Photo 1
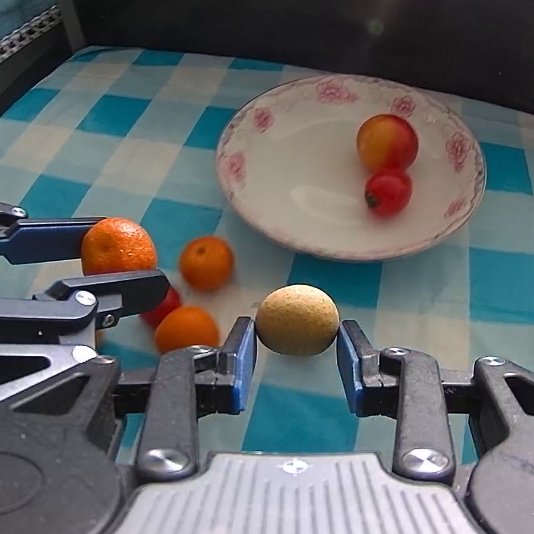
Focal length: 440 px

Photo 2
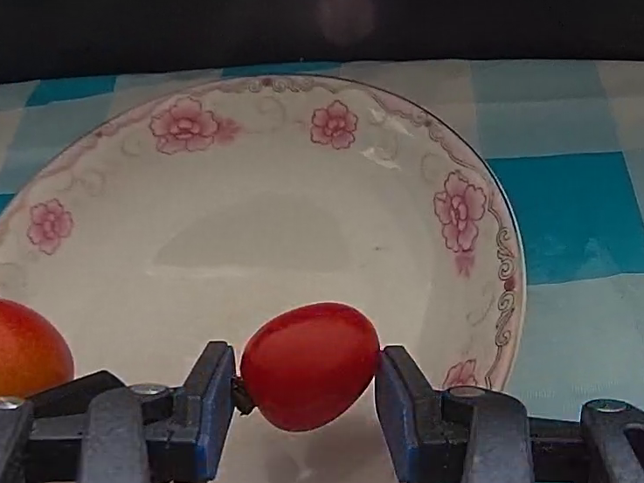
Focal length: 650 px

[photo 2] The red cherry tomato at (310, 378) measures 3 cm across.
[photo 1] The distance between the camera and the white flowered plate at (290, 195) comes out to 29 cm.
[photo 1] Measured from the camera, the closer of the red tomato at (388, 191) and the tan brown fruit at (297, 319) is the tan brown fruit.
